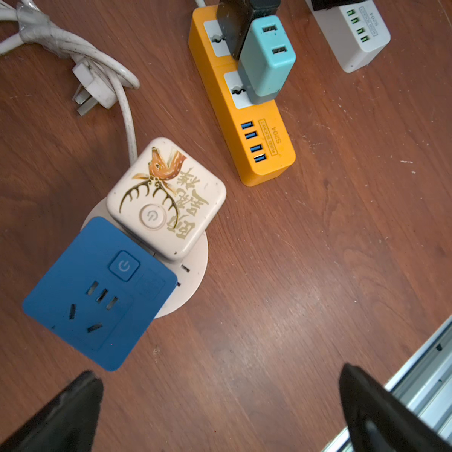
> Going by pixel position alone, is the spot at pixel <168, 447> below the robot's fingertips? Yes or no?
yes
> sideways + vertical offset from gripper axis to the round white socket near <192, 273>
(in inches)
1.1 inches left; 1.4 inches down
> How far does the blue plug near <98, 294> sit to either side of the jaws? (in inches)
2.7 inches left
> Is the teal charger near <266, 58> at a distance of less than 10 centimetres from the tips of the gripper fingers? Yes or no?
no
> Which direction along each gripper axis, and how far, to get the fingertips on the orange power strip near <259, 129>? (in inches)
1.3 inches right; 2.3 inches up; 7.5 inches forward
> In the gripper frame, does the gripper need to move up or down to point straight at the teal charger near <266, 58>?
up
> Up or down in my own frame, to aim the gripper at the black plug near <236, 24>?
up
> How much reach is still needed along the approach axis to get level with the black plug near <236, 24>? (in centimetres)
about 20.3 centimetres
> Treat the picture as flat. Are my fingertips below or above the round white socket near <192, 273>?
below
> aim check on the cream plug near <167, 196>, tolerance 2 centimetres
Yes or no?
no
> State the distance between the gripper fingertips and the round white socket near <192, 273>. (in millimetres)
about 115 millimetres
